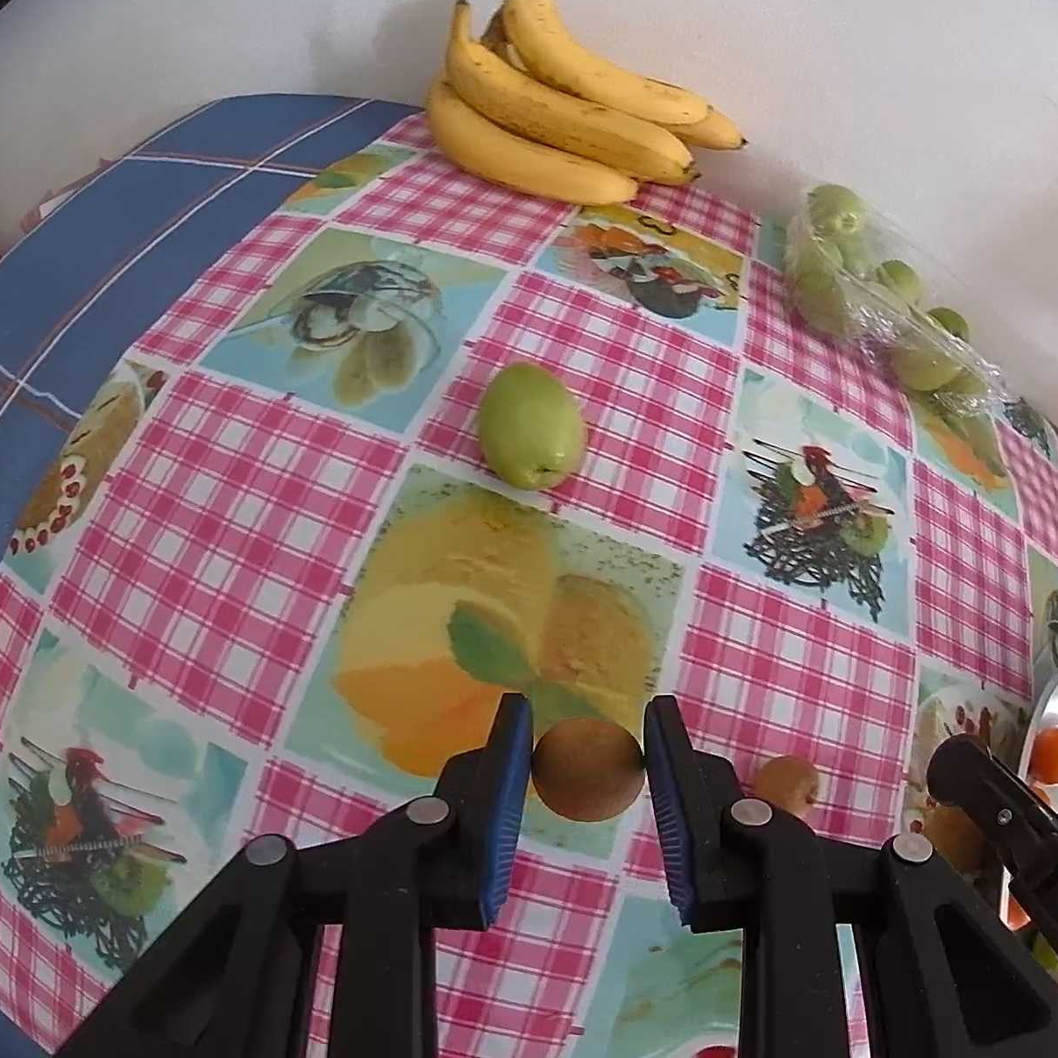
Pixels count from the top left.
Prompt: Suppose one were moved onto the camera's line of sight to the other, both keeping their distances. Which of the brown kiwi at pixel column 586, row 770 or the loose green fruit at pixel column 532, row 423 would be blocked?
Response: the loose green fruit

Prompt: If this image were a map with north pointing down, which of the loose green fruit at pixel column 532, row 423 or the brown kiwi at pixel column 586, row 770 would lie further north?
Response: the brown kiwi

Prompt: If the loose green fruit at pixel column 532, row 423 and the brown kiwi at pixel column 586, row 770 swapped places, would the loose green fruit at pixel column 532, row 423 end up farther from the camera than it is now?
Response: no

